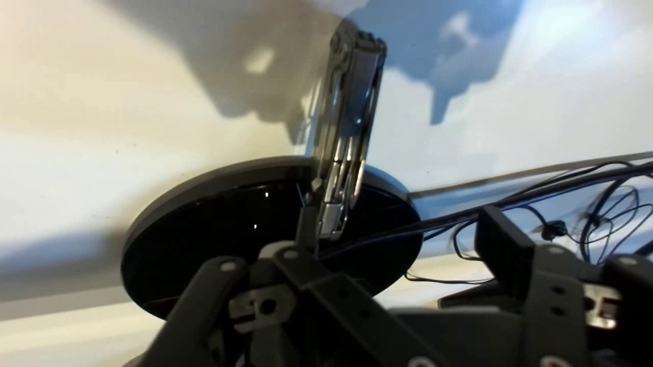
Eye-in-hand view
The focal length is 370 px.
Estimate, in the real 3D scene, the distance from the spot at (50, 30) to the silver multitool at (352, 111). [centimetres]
11.6 centimetres

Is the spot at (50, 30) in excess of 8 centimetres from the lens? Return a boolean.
True

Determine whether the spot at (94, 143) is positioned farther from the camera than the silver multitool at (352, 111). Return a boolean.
True

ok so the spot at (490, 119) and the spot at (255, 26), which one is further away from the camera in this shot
The spot at (490, 119)

